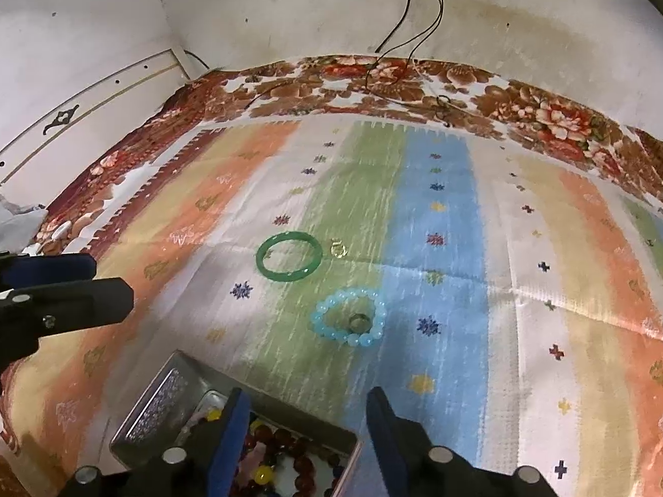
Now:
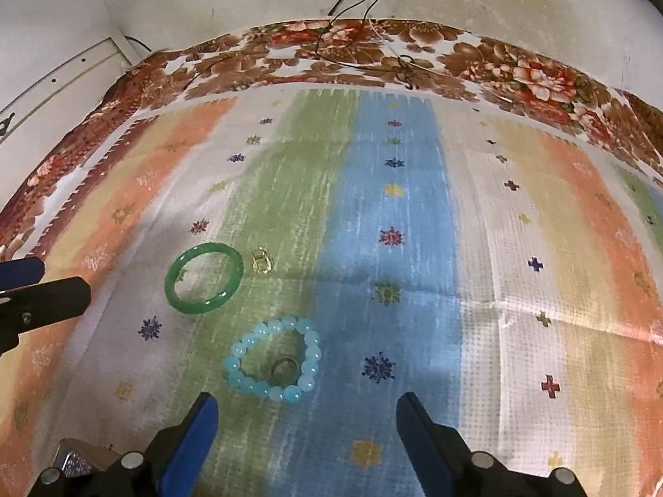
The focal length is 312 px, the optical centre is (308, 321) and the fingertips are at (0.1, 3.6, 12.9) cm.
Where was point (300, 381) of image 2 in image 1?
[372, 331]
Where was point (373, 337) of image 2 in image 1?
[424, 305]
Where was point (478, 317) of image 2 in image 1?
[500, 297]
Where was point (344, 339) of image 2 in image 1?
[403, 305]
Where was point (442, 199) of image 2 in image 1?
[474, 216]
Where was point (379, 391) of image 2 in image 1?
[429, 342]
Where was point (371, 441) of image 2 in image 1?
[425, 376]
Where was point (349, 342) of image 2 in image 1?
[406, 307]
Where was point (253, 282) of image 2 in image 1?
[331, 262]
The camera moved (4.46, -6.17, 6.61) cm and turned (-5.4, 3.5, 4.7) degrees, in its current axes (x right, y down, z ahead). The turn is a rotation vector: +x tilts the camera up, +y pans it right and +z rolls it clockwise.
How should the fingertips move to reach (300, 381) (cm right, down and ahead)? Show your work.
In image 1: (372, 331)
Lens distortion: small
With the camera's turn undone = (372, 331) rotated by (5.4, -3.5, -4.7) degrees = (352, 297)
Parallax in y = 297 − 381 = -84 px
Pixels from centre = 297 − 321 = -24 px
Depth = (focal length × move down − pixels from centre × move ahead) / parallax = (312 × (-6.17) − (-24) × 6.61) / (-84) = (-1925.04 − (-158.64)) / (-84) = -1766.4 / (-84) = 21.0 cm
Right of the camera = (x − centre x) × depth / focal length = (300 − 308) × 21.0 / 312 = -0.5 cm
Down from the camera = (y − centre y) × depth / focal length = (381 − 321) × 21.0 / 312 = 4.0 cm
Offset = (right, down, depth) − fingertips = (-0.5, 4.0, 21.0) − (0.1, 3.6, 12.9) = (-0.6, 0.4, 8.1) cm
Is that point where the fingertips would close? no
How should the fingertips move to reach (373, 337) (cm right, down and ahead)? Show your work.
In image 1: (424, 305)
Lens distortion: small
With the camera's turn undone = (424, 305) rotated by (5.4, -3.5, -4.7) degrees = (401, 267)
Parallax in y = 267 − 337 = -70 px
Pixels from centre = 267 − 321 = -54 px
Depth = (focal length × move down − pixels from centre × move ahead) / parallax = (312 × (-6.17) − (-54) × 6.61) / (-70) = (-1925.04 − (-356.94)) / (-70) = -1568.1 / (-70) = 22.4 cm
Right of the camera = (x − centre x) × depth / focal length = (373 − 308) × 22.4 / 312 = 4.7 cm
Down from the camera = (y − centre y) × depth / focal length = (337 − 321) × 22.4 / 312 = 1.1 cm
Offset = (right, down, depth) − fingertips = (4.7, 1.1, 22.4) − (0.1, 3.6, 12.9) = (4.6, -2.5, 9.5) cm
Is that point where the fingertips would close? no
